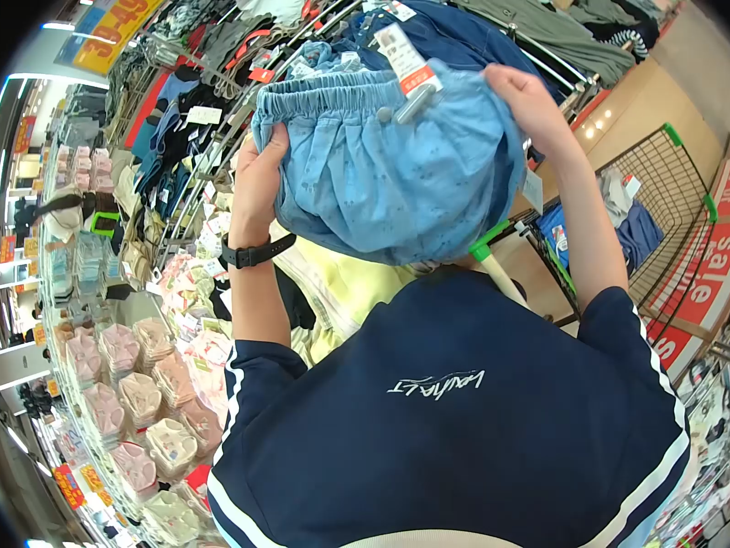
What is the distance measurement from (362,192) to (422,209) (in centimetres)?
9.1

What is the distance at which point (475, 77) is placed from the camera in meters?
0.24

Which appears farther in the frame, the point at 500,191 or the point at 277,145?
the point at 500,191

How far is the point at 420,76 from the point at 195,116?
0.86 metres

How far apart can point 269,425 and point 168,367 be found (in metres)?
2.11

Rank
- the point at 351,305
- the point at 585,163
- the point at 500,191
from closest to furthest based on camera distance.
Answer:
the point at 585,163, the point at 500,191, the point at 351,305

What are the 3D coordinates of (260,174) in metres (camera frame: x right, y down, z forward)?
(-0.101, -0.097, 0.245)

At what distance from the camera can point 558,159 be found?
240 millimetres

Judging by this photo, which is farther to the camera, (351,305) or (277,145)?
(351,305)

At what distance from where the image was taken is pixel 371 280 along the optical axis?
574 mm

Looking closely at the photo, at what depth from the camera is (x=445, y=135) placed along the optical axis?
26.5 centimetres

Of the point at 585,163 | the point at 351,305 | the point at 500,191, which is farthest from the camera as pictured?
the point at 351,305

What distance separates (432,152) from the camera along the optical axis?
27.2 centimetres

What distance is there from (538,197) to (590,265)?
0.14 meters

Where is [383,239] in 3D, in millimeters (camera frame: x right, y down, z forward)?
(23, -45, 360)

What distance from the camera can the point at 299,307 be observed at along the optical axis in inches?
28.12

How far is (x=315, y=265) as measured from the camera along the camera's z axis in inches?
27.24

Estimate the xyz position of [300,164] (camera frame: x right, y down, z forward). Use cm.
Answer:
(-6.3, -10.8, 25.6)

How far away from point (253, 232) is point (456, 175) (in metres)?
0.24

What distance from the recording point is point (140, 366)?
5.834 feet

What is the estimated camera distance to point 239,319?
0.33 m

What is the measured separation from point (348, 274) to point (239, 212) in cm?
37.8
